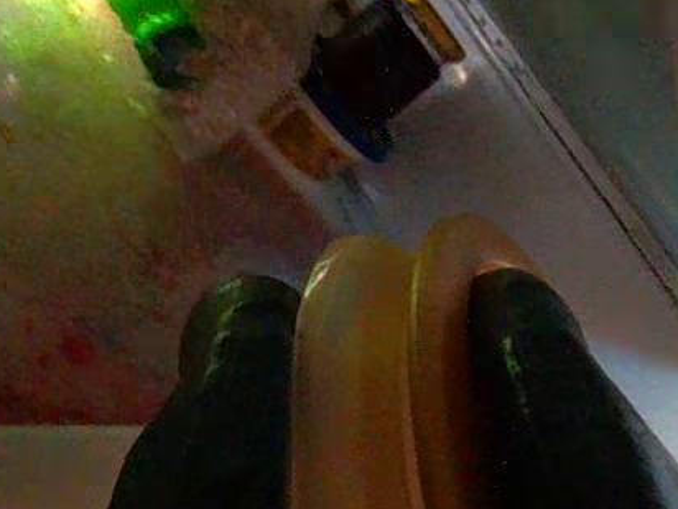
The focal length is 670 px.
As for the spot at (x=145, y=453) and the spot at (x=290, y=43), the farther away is the spot at (x=290, y=43).
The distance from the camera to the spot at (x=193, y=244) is 12 in.
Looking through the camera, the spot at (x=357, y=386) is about 3 in away.
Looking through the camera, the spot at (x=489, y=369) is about 3 in away.
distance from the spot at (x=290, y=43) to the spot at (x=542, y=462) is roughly 14 in
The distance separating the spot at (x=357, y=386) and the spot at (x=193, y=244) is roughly 9 in.
